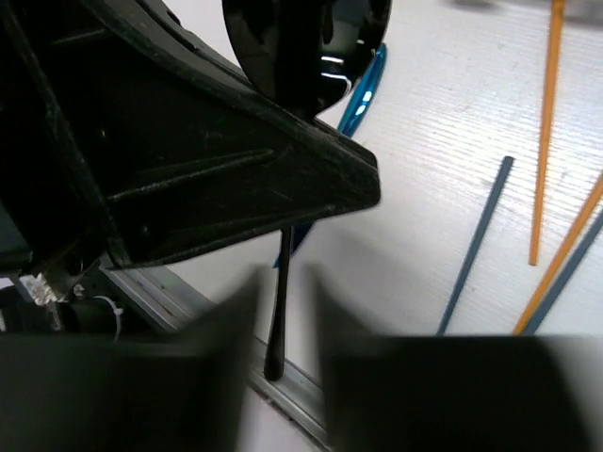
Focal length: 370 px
From the viewpoint of this photo, point <473, 176> is 0.27 m away.
Subtracting the depth of point <140, 366> from that of point <551, 103> gives 0.19 m.
Of point <417, 433> and point <459, 201>, the camera is closer to point <417, 433>.
The camera is separated from point <551, 331> by 0.25 m.
